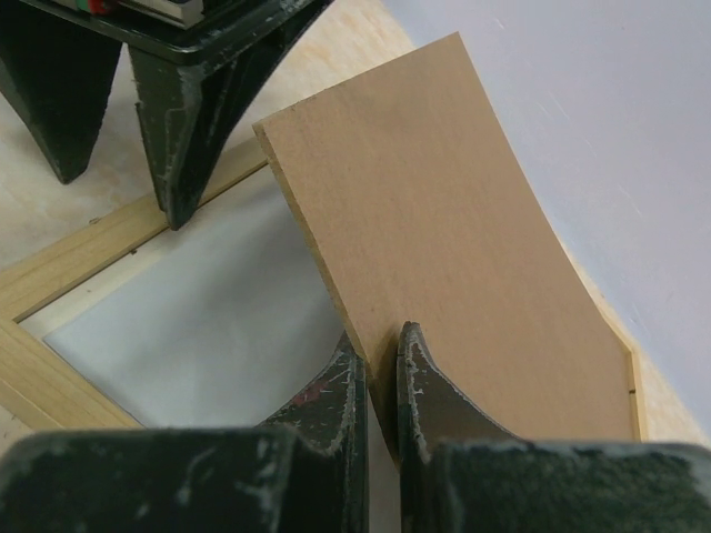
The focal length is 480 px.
Would you say the surface at (282, 321) lies more than 0.5 m from where the camera is? (yes/no)
No.
Compare the depth of the surface at (323, 399) and the surface at (698, 26); which is closer to the camera?
That's the surface at (323, 399).
Which would the camera see as farther away: the surface at (296, 114) or the surface at (360, 163)?
The surface at (360, 163) is the farther one.
Can you tell how far the surface at (348, 110) is from the camera? Round it.
Roughly 0.17 m.
